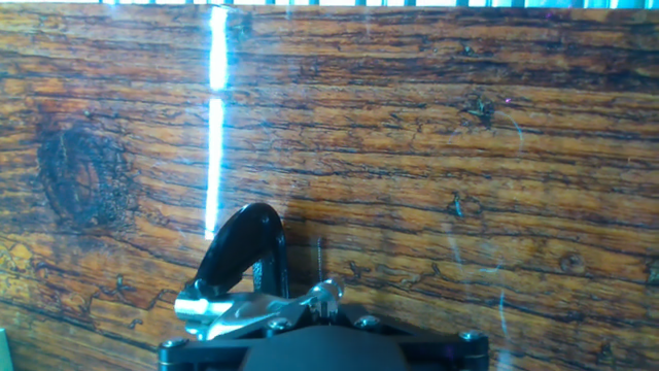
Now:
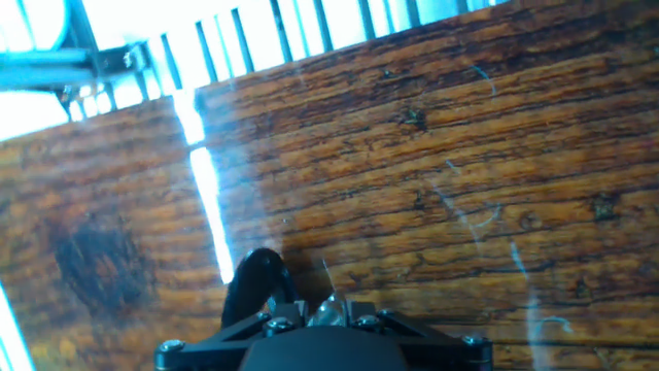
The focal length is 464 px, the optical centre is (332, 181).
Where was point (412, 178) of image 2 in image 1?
[455, 177]
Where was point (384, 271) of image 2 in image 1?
[389, 271]
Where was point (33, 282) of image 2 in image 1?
[6, 171]
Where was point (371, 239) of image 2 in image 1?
[386, 231]
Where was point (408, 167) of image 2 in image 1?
[454, 163]
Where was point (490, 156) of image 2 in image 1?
[552, 177]
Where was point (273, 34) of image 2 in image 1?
out of view
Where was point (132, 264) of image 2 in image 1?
[117, 182]
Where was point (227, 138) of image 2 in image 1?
[263, 72]
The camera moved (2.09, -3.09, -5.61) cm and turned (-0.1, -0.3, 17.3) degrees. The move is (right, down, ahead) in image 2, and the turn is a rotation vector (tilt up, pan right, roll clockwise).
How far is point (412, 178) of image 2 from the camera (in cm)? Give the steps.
In image 1: (455, 177)
Lens distortion: small
Corrected for the turn = (455, 177) rotated by (0.1, 0.3, -17.3) degrees = (451, 139)
Shift in x = 451 - 412 = 39 px
Pixels from centre = 451 - 332 = 119 px
Depth = (focal length × move right - pixels from centre × move ahead) / shift = (464 × 2.09 - 119 × (-5.61)) / 39 = (969.76 - (-667.59)) / 39 = 1637.35 / 39 = 42.0 cm
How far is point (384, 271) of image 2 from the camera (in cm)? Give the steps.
In image 1: (389, 271)
Lens distortion: small
Corrected for the turn = (389, 271) rotated by (0.1, 0.3, -17.3) degrees = (415, 249)
Shift in x = 415 - 384 = 31 px
Pixels from centre = 415 - 332 = 83 px
Depth = (focal length × move right - pixels from centre × move ahead) / shift = (464 × 2.09 - 83 × (-5.61)) / 31 = (969.76 - (-465.63)) / 31 = 1435.39 / 31 = 46.3 cm
